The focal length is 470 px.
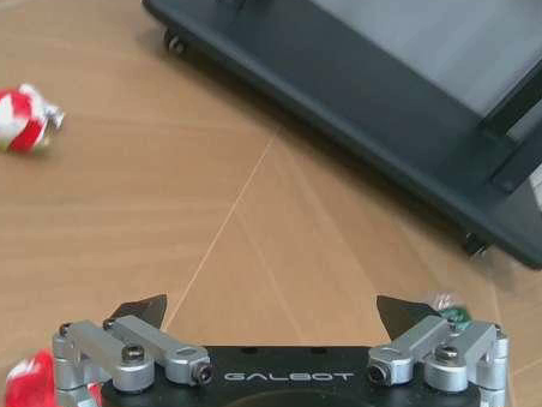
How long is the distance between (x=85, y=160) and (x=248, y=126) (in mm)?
266

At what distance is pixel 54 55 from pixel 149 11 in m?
0.143

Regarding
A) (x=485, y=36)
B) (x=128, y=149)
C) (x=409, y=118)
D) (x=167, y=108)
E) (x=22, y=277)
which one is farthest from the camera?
(x=485, y=36)

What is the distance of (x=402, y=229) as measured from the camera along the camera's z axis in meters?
0.696

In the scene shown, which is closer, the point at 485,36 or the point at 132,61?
the point at 132,61

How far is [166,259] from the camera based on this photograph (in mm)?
447

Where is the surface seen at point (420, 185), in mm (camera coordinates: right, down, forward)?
(204, -25, 649)

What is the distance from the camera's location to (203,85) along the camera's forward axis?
69.3cm

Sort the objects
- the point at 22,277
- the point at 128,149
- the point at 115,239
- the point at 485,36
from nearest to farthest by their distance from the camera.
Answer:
the point at 22,277 < the point at 115,239 < the point at 128,149 < the point at 485,36

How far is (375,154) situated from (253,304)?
299mm

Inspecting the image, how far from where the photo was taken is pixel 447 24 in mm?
943

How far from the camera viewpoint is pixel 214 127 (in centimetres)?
63.5

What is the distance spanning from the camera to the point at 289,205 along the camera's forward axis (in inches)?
23.67

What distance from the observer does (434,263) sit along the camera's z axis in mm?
677

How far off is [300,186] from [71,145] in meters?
0.299

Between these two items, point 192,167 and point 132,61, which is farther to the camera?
point 132,61

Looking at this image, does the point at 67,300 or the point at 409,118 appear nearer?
the point at 67,300

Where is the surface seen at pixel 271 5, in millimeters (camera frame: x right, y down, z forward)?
(1, -346, 809)

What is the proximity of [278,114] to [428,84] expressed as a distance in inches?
14.88

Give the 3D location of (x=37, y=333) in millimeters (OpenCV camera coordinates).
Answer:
(-175, 97, 342)

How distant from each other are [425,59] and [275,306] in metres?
0.729

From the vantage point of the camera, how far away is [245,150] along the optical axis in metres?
0.635

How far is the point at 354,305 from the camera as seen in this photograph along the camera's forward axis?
536 mm
